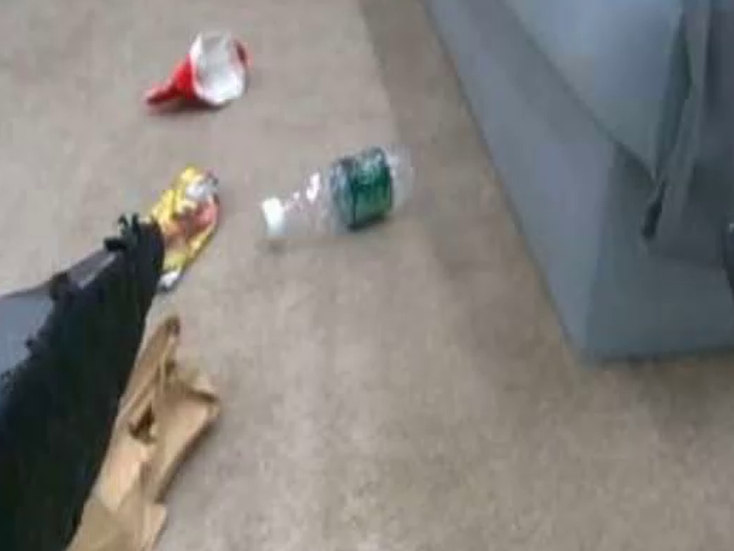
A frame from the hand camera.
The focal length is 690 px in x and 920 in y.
How wide is the green label at [363, 184] where the fingers would close on it? Round it. Spell it out. -> Seven centimetres
Which object has the greater depth, the green label at [363, 184] or the paper bag at [170, 404]? -> The green label
